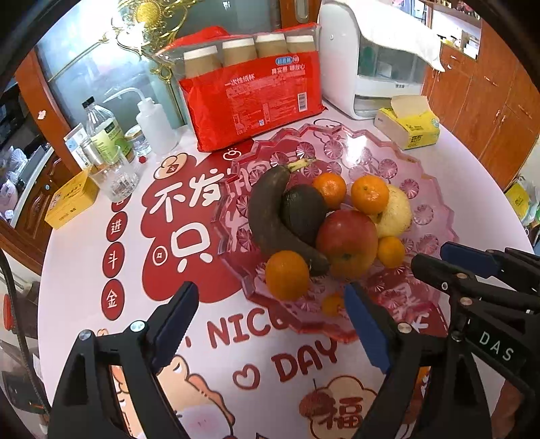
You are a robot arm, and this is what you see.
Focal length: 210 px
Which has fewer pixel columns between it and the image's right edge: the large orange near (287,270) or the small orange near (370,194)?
The small orange

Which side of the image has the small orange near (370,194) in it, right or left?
Right

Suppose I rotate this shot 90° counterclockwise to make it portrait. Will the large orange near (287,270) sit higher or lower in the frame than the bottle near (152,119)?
Higher

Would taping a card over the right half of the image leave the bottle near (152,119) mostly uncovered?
Yes

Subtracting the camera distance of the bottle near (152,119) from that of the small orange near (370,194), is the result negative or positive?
Negative

